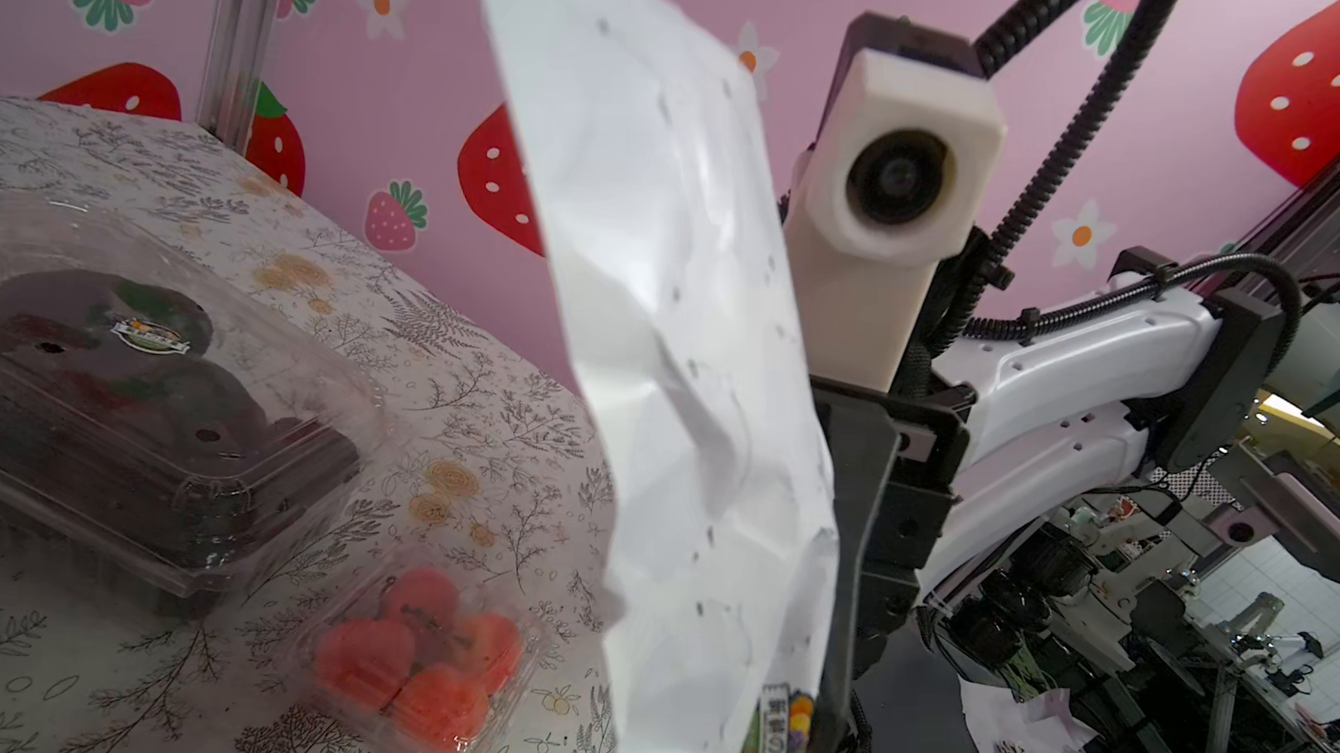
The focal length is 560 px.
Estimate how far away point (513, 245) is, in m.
0.645
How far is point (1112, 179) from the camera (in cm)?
53.1
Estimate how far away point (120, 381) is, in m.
0.230
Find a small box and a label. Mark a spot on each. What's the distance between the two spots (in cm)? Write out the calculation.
Small box: pixel (420, 654), depth ≈ 26.6 cm
Label: pixel (138, 333), depth ≈ 25.2 cm
Gap in the image plane ≈ 18.6 cm
Depth gap = 26.6 − 25.2 = 1.4 cm
Straight-line distance = √(gap in the image plane² + depth gap²) = √(18.6² + 1.4²) = 18.7 cm
